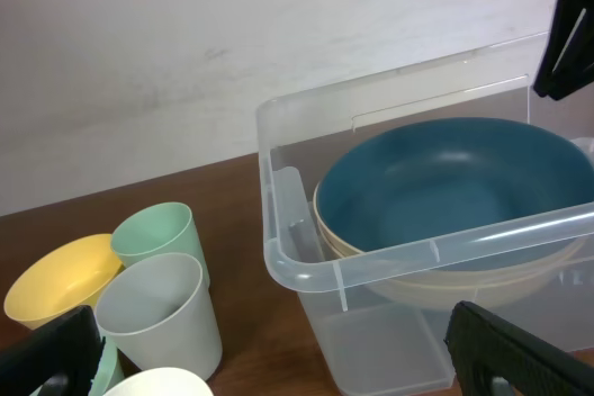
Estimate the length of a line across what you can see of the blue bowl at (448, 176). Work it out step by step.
True span ≈ 20.9 cm
Edge pixels: (316, 204), (576, 146)
Apparent span = √((576 − 316)² + (204 − 146)²) = 266 px
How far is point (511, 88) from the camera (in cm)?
38.5
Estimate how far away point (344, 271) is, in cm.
17.3
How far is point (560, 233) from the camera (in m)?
0.163
